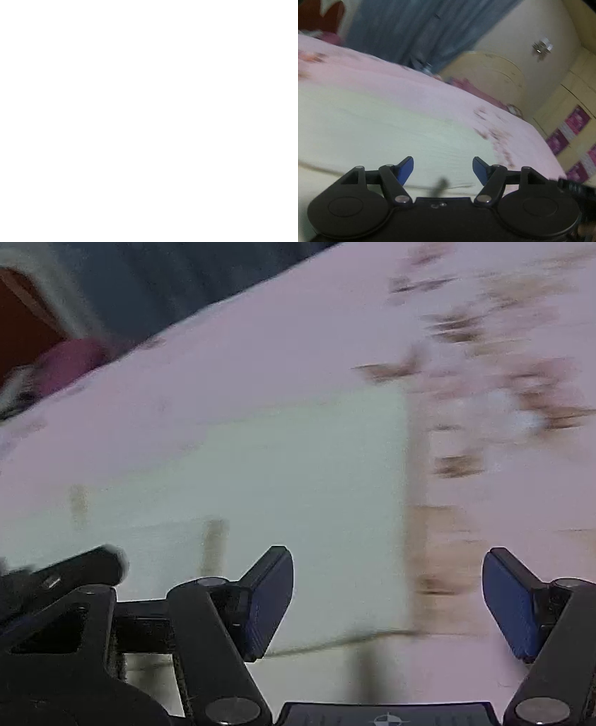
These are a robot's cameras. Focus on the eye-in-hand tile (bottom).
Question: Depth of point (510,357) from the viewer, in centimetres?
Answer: about 29.6 cm

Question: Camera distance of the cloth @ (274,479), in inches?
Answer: about 12.8 in

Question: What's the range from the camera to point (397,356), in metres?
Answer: about 0.352 m

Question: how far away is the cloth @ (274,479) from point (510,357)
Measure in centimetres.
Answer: about 16.4 cm

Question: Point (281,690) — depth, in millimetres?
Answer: about 229 mm

